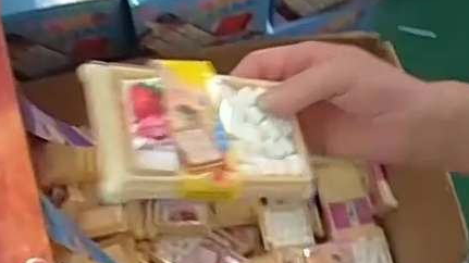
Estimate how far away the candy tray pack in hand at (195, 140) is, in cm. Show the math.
Opposite edges: (92, 134), (299, 128)
Physical span ≈ 11.8 cm
Span in pixels = √((299 − 92)² + (134 − 128)²) = 207 px
Focal length ≈ 640 px
Depth = focal length × physical span / span in pixels = 640 × 11.8 / 207 = 36.5 cm
